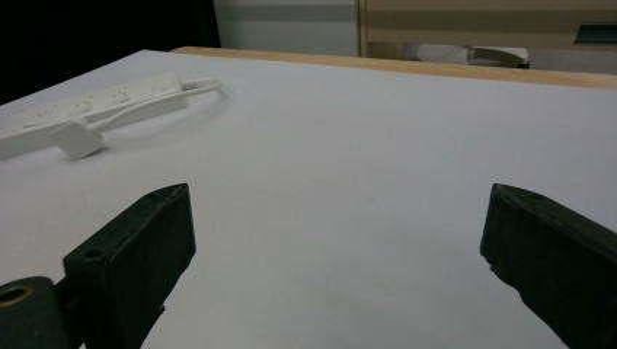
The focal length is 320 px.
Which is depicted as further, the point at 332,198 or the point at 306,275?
the point at 332,198

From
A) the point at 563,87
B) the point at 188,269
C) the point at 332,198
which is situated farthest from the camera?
the point at 563,87

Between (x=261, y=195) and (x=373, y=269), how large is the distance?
0.107m

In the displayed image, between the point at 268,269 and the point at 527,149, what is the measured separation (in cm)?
22.2

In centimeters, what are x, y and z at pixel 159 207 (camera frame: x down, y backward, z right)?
(0.8, -7.5, -3.5)

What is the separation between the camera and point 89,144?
330mm

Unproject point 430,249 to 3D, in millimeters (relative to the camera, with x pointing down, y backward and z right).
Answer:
(45, -190, 73)

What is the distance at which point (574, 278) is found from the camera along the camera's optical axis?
0.065 metres

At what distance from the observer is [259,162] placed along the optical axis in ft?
0.938

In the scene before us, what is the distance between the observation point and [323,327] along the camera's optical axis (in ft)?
0.529

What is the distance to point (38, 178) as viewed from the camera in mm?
316

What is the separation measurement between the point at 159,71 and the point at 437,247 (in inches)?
20.86

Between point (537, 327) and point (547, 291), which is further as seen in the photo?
point (537, 327)

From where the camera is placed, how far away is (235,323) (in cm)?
16.9

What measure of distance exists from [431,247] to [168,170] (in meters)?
0.236

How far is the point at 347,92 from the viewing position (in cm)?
37.7

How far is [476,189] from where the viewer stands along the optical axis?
0.223 meters

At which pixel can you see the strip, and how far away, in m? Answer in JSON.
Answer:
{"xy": [79, 109], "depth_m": 0.383}
